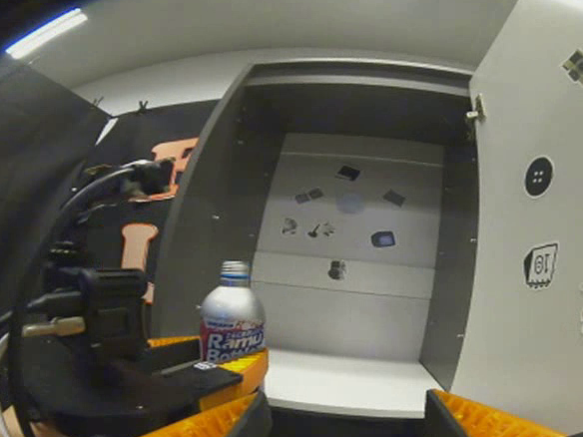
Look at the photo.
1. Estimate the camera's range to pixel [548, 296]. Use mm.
about 157 millimeters
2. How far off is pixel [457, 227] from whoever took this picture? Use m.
about 0.466 meters
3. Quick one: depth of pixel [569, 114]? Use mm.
about 153 millimeters
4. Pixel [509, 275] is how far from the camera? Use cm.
about 23.0 centimeters
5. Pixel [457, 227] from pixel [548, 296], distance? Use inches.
about 12.8 inches
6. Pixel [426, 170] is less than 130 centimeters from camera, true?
yes
